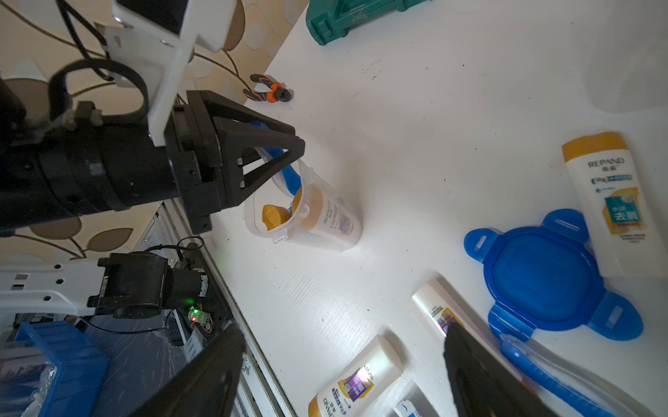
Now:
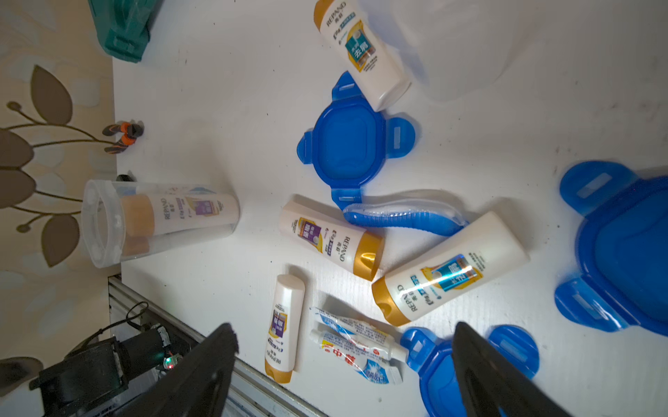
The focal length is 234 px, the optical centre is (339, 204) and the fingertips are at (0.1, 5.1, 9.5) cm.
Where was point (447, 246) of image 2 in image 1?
out of view
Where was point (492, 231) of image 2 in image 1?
out of view
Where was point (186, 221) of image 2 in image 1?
[330, 230]
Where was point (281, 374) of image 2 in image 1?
out of view
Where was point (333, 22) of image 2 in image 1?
[599, 168]
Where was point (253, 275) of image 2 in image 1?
[336, 306]
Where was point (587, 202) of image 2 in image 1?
out of view
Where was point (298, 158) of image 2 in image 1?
[463, 244]
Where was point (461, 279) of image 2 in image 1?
out of view
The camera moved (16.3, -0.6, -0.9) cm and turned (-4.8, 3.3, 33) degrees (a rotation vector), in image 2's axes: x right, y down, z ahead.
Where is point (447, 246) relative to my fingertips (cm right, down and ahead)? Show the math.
In image 1: out of view, so can't triangulate
Depth by eye ≈ 18.2 cm
Right of the camera ≈ 8.4 cm
Down from the camera ≈ 3.1 cm
From the fingertips = (right, down, depth) - fingertips = (8.4, 3.1, 18.2) - (0.1, 5.1, 9.5) = (8.3, -2.0, 8.7) cm
Between the fingers? no
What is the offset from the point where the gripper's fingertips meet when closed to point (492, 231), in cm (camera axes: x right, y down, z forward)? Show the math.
In image 1: out of view, so can't triangulate
Depth by eye ≈ 16.6 cm
Right of the camera = (x - centre x) · depth / focal length = (492 - 339) · 16.6 / 234 = 10.9 cm
Down from the camera = (y - centre y) · depth / focal length = (231 - 204) · 16.6 / 234 = 1.9 cm
From the fingertips = (right, down, depth) - fingertips = (10.9, 1.9, 16.6) - (0.1, 5.1, 9.5) = (10.8, -3.2, 7.1) cm
Between the fingers? no
